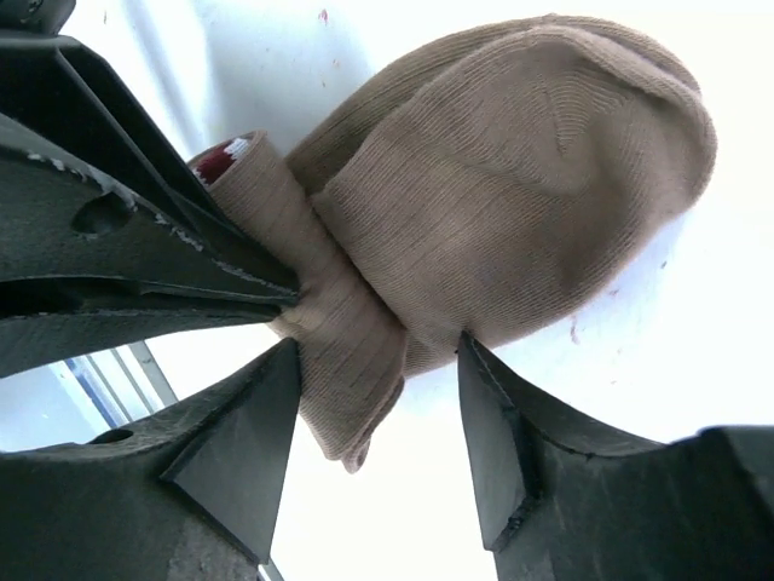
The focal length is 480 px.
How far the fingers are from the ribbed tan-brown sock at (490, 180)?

About 6.1 cm from the ribbed tan-brown sock at (490, 180).

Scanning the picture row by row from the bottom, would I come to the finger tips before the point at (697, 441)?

No.

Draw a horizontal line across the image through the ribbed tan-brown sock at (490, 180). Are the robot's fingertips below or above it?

The robot's fingertips appear below the ribbed tan-brown sock at (490, 180) in the image.

